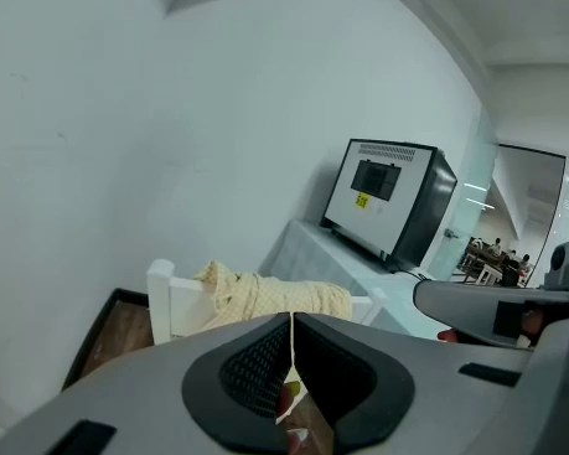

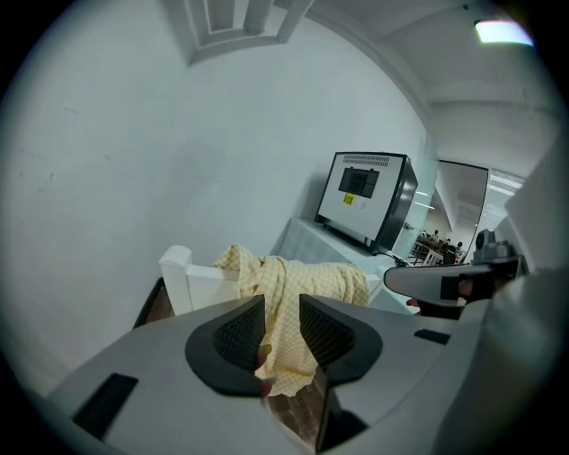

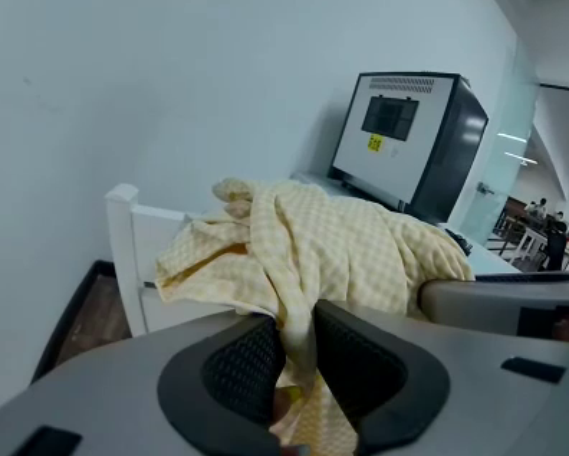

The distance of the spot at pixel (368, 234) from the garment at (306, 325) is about 6 cm.
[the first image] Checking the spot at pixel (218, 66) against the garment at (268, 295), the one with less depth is the garment at (268, 295).
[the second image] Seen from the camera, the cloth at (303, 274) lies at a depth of 15 cm.
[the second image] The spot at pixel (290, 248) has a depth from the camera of 89 cm.
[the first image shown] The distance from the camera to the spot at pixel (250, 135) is 82 cm.
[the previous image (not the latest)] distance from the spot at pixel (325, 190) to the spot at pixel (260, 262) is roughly 77 cm
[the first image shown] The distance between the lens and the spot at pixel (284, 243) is 104 cm.
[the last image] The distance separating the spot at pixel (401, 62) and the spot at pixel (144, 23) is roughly 121 cm.
